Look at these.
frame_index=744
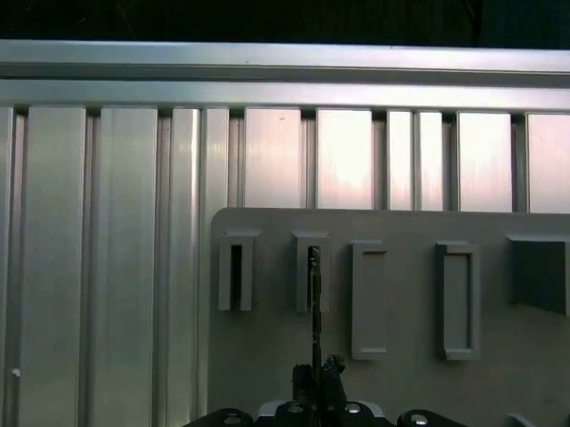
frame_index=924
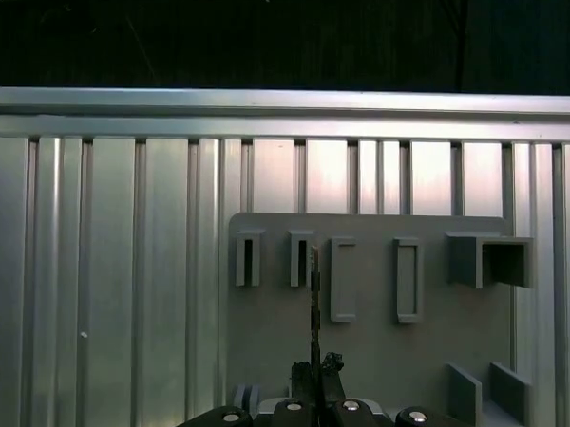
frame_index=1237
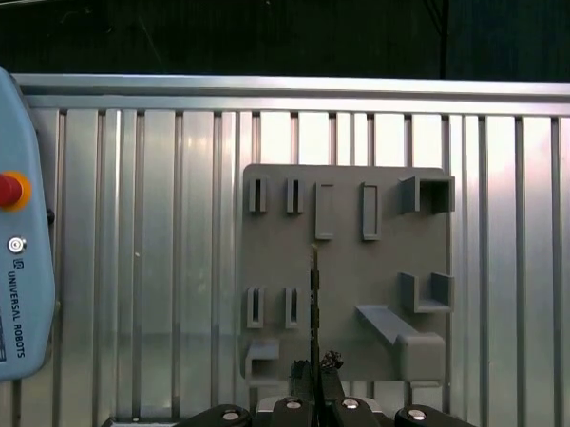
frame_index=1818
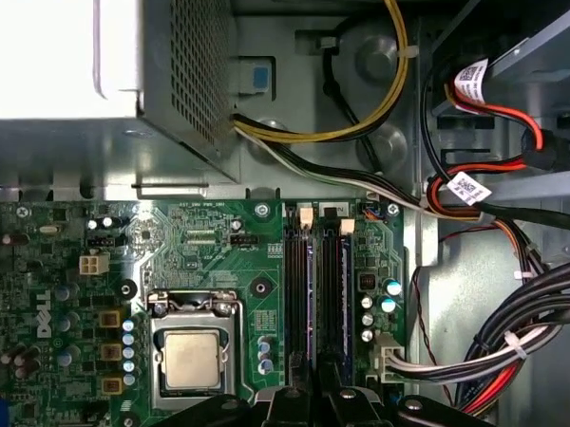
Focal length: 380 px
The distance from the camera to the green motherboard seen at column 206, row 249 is 8 inches.
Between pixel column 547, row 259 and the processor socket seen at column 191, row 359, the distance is 7 inches.
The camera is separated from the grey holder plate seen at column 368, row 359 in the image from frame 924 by 11 inches.
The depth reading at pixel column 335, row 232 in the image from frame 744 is 8 inches.
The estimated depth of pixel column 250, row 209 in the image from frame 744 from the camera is 8 inches.
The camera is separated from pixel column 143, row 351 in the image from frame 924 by 11 inches.
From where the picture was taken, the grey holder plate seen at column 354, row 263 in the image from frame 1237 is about 15 inches away.
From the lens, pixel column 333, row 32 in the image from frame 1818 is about 9 inches away.
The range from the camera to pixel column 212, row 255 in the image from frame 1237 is 15 inches.
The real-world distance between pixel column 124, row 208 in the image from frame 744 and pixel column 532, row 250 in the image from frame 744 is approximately 8 inches.
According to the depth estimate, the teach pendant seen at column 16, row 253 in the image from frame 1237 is 14 inches from the camera.
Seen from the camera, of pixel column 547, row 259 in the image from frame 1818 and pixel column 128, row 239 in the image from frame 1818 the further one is pixel column 128, row 239 in the image from frame 1818.
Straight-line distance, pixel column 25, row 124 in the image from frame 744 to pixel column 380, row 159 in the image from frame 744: 8 inches.
